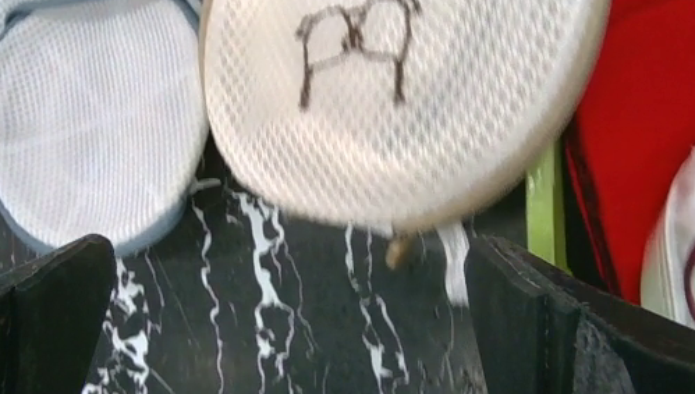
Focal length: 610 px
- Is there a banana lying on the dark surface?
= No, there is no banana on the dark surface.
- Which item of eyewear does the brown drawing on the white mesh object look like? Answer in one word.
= Glasses
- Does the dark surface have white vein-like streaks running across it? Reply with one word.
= Yes
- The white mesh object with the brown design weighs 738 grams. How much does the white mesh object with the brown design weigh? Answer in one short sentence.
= It weighs 738 grams.
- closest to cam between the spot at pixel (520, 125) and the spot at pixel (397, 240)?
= spot at pixel (520, 125)
